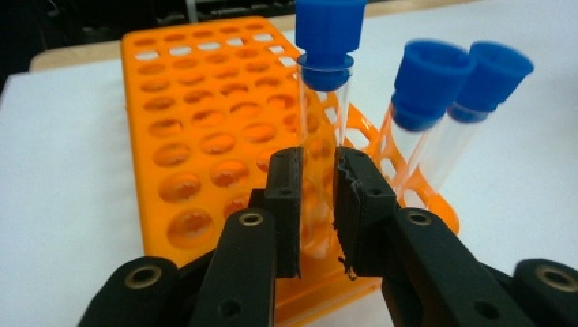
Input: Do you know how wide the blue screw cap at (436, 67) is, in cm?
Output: 1.4 centimeters
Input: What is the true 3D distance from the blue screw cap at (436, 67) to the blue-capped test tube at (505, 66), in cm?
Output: 2.8 centimeters
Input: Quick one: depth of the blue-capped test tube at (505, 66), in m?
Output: 0.079 meters
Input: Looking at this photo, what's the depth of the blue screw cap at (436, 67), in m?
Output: 0.067 meters
